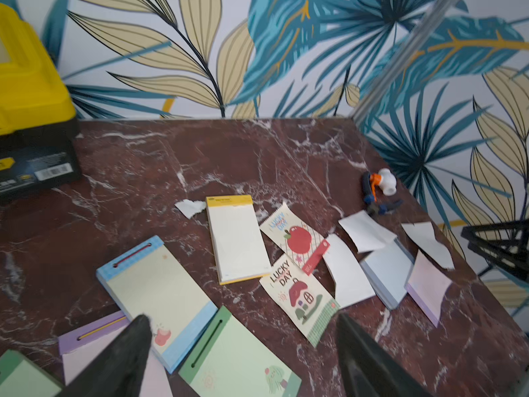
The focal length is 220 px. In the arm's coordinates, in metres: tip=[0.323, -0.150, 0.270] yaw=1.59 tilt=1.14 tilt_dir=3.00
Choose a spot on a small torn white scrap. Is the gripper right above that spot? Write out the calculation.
Small torn white scrap: pixel (189, 207)
Where the gripper would land: (179, 357)
Error right in the picture ≈ -0.013 m (measured parallel to the ground, though from here the point appears right of the landing spot)
Error up in the picture ≈ 0.217 m
Picture right, in the arm's axes = (cos(yaw), sin(yaw)) = (cos(1.59), sin(1.59)) = (-0.019, 1.000)
Picture up, in the arm's axes = (-sin(yaw), cos(yaw)) = (-1.000, -0.019)
Move = error right × picture right + error up × picture up = -0.013 × (-0.019, 1.000) + 0.217 × (-1.000, -0.019) = (-0.217, -0.017) m
New position = tip + move = (0.323, -0.150) + (-0.217, -0.017) = (0.106, -0.167) m
Distance to move = √((-0.217)² + (-0.017)²) = 0.218 m
Lined up (within 0.02 m)? 0.218 ≥ 0.02, so no
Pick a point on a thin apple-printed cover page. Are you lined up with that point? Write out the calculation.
Thin apple-printed cover page: pixel (301, 241)
Where the gripper would land: (179, 357)
Error right in the picture ≈ 0.205 m
Error up in the picture ≈ 0.180 m
Picture right, in the arm's axes = (cos(yaw), sin(yaw)) = (cos(1.59), sin(1.59)) = (-0.019, 1.000)
Picture up, in the arm's axes = (-sin(yaw), cos(yaw)) = (-1.000, -0.019)
Move = error right × picture right + error up × picture up = 0.205 × (-0.019, 1.000) + 0.180 × (-1.000, -0.019) = (-0.184, 0.202) m
New position = tip + move = (0.323, -0.150) + (-0.184, 0.202) = (0.139, 0.052) m
Distance to move = √((-0.184)² + 0.202²) = 0.273 m
Lined up (within 0.02 m)? 0.273 ≥ 0.02, so no
